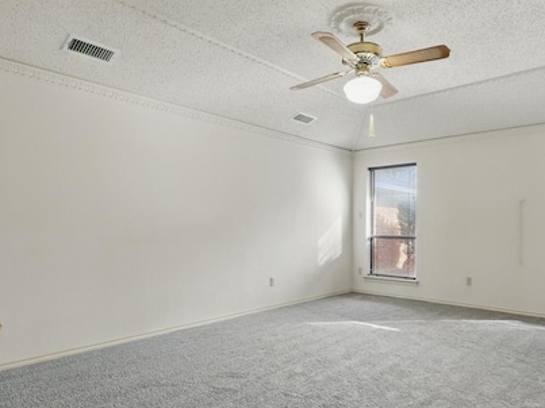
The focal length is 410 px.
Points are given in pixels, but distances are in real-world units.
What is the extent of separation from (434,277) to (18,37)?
5533 mm

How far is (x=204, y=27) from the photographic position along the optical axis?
3.47 metres

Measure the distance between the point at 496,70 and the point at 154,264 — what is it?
4103mm

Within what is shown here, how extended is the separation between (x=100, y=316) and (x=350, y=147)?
461cm

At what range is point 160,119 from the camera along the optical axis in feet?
15.8

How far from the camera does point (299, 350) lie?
381 centimetres

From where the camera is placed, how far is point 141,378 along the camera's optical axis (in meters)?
3.28

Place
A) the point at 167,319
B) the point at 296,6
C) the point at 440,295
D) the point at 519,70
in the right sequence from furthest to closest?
the point at 440,295 > the point at 167,319 > the point at 519,70 > the point at 296,6

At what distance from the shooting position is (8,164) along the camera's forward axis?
3.85m

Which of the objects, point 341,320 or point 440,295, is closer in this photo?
point 341,320

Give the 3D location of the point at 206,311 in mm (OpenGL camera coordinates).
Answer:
(-768, -1301, -5046)

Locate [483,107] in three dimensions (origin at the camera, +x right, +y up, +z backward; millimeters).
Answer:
(2620, 1202, -4827)

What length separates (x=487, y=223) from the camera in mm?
5390

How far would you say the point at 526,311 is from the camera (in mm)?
4909

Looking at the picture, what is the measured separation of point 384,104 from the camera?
5374mm

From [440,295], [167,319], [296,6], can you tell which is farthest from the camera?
[440,295]

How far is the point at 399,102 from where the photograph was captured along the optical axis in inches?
202

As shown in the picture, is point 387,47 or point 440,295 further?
point 440,295

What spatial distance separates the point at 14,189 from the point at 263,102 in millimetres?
2613

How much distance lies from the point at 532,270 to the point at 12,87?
19.5 feet

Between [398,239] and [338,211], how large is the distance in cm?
111

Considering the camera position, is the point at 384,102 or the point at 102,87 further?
the point at 384,102

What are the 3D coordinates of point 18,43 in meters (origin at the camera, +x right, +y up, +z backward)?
(-1.97, 1.26, -3.68)
